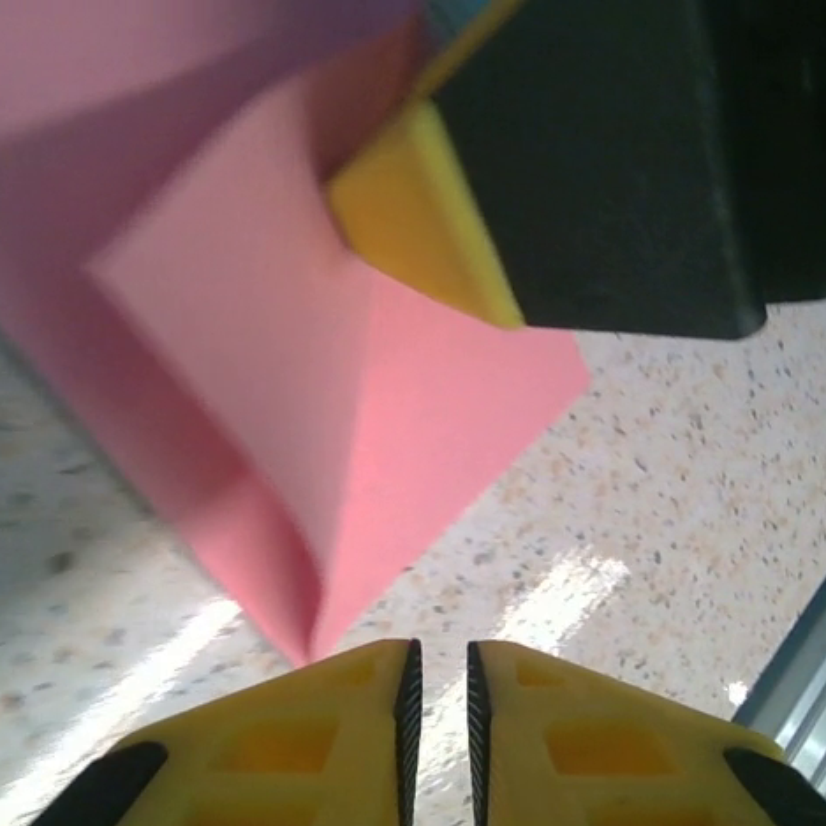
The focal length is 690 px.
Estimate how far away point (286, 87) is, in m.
0.113
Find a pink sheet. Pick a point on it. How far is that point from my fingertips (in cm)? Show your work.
Where the fingertips would meet: at (444, 673), depth ≈ 9.3 cm
Pink sheet: at (108, 166), depth ≈ 10.8 cm
Ahead = object depth - fingertip depth = 10.8 - 9.3 = 1.5 cm
Right of the fingertips ≈ -5.3 cm
Down from the fingertips ≈ -7.5 cm
Total distance = √(ahead² + right² + down²) = √(1.5² + (-5.3)² + (-7.5)²) = 9.3 cm
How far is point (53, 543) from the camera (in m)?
0.110
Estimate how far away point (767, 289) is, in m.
0.098
